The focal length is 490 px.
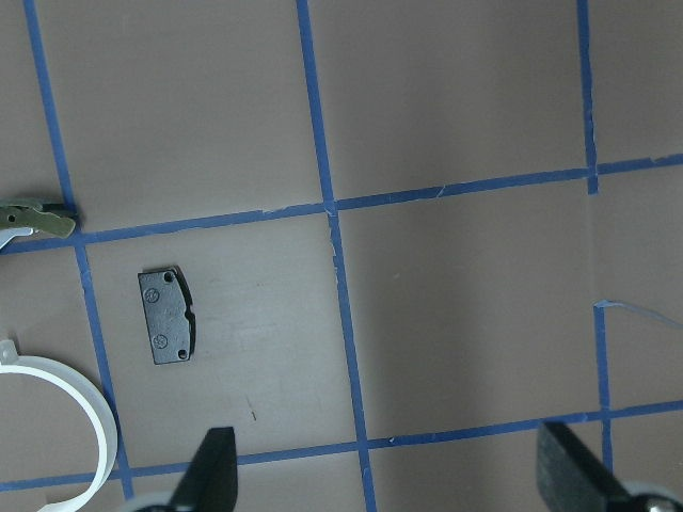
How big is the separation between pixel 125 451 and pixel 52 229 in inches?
9.01

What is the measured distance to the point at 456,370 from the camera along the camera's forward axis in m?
0.480

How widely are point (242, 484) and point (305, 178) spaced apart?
0.312m

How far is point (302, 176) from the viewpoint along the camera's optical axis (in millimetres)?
456

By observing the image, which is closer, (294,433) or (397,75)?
(397,75)

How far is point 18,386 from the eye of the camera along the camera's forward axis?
1.587 ft

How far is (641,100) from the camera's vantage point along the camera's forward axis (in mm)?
444

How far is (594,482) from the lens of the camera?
11.1 centimetres

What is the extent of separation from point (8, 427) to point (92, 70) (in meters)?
0.357

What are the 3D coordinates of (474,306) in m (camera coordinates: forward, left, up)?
(0.471, -0.124, -0.046)

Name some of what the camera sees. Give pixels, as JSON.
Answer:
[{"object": "half-ring", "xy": [90, 411]}]

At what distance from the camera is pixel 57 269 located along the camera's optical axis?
0.468 metres

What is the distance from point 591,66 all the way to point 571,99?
0.033 meters

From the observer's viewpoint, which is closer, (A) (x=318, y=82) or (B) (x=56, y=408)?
(A) (x=318, y=82)

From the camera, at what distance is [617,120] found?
44.7cm

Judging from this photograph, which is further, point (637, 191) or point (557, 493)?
point (637, 191)

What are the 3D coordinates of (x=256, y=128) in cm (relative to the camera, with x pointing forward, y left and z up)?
(45.0, 8.0, 11.8)

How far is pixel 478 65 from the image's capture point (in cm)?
44.1
